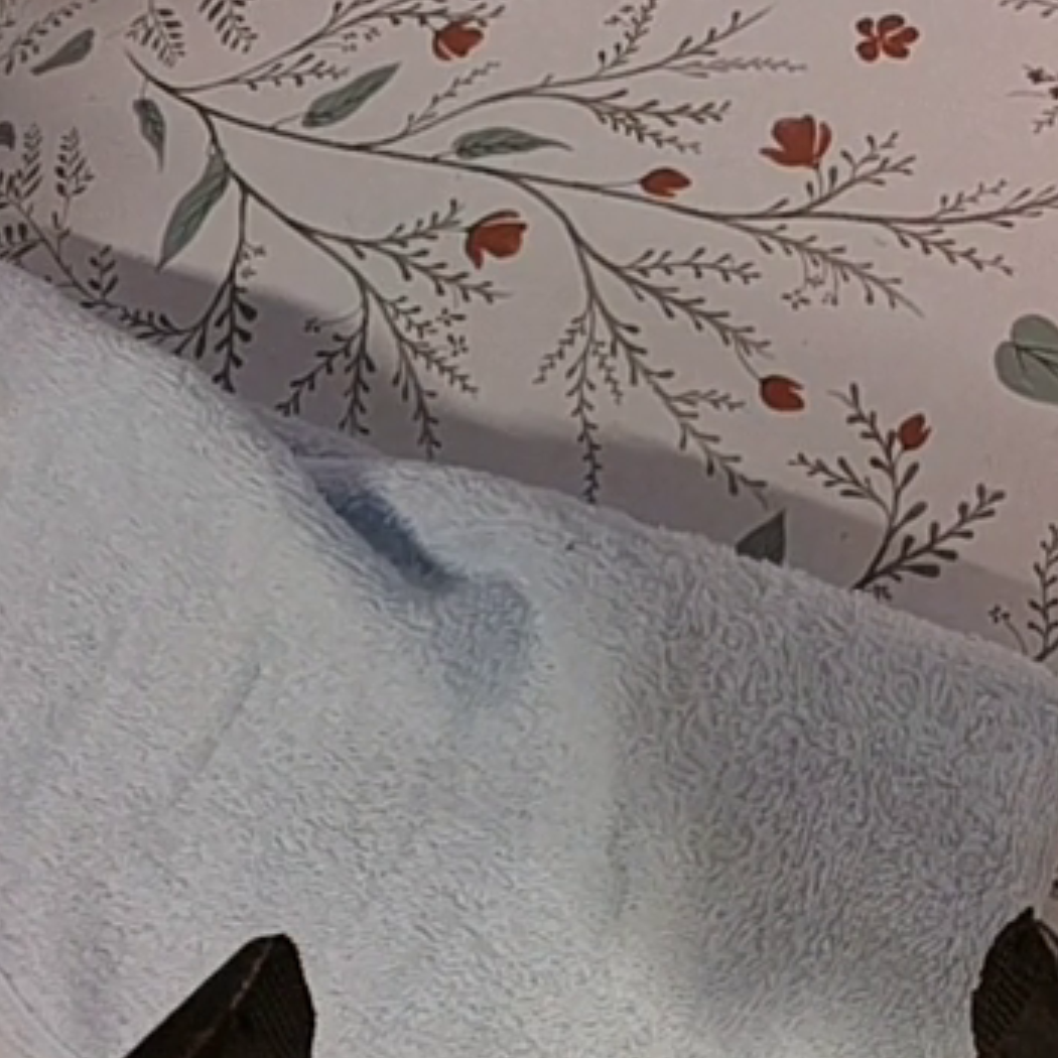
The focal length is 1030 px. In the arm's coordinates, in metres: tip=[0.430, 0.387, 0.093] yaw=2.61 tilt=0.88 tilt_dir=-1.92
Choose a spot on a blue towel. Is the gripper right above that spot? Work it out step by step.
Blue towel: pixel (642, 838)
Where the gripper would land: (735, 952)
Offset right in the image ≈ -0.015 m
Offset up in the image ≈ 0.019 m
Image right, in the arm's axes = (cos(yaw), sin(yaw)) = (cos(2.61), sin(2.61)) = (-0.862, 0.507)
Image up, in the arm's axes = (-sin(yaw), cos(yaw)) = (-0.507, -0.862)
Move = offset right · image right + offset up · image up = -0.015 · (-0.862, 0.507) + 0.019 · (-0.507, -0.862) = (0.003, -0.024) m
Goal = tip + move = (0.430, 0.387) + (0.003, -0.024) = (0.433, 0.363) m
Length of the move = √(0.003² + (-0.024)²) = 0.024 m
Lined up (within 0.02 m)? 0.024 ≥ 0.02, so no
